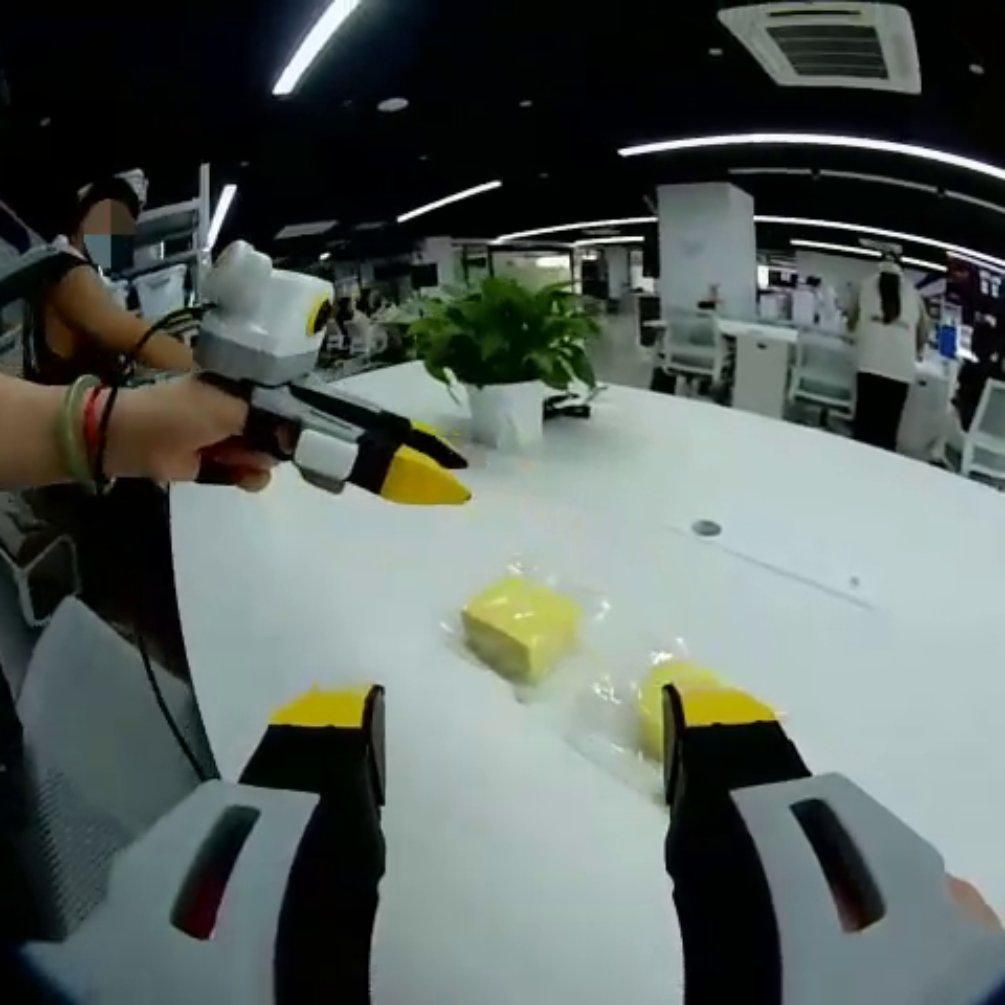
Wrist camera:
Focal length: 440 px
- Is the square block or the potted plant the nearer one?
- The square block is in front.
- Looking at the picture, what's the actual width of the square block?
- Just about 9.5 centimetres.
